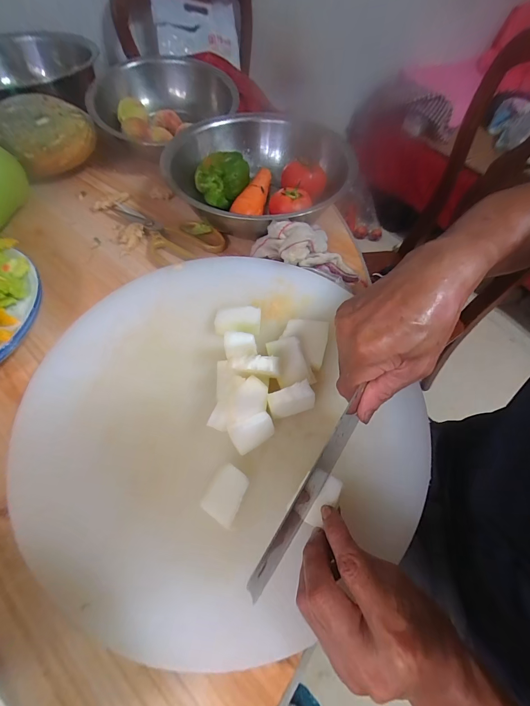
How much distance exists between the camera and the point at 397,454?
1.012ft

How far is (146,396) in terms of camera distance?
13.27 inches

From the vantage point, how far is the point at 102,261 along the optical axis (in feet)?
1.583

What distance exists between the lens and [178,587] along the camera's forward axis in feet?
0.820

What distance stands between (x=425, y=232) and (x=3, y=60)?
1.169 m

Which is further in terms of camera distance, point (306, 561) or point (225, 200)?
point (225, 200)

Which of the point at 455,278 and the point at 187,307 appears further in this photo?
the point at 187,307

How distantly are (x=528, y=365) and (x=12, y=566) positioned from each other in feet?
5.311

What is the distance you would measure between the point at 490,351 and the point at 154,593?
4.873ft

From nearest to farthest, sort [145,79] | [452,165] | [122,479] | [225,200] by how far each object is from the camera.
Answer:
[122,479] < [225,200] < [145,79] < [452,165]

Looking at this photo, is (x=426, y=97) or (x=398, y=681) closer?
(x=398, y=681)

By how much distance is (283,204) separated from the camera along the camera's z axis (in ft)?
1.556

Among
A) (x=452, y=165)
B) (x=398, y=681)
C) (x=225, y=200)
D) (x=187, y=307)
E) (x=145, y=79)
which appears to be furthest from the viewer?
(x=452, y=165)

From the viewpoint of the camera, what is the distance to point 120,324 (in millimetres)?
374

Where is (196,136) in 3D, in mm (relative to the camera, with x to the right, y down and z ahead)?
(-116, -367, 524)

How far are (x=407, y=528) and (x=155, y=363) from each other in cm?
30.6

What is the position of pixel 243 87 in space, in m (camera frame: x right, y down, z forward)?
(-0.062, -0.759, 0.882)

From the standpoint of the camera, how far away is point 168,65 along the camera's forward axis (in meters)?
0.653

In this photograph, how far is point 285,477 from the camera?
287 millimetres

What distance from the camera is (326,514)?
0.812ft

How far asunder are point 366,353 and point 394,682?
7.57 inches

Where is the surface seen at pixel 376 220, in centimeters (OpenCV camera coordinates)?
(58.5, -69.5, 162.5)

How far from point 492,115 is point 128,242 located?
1.655m
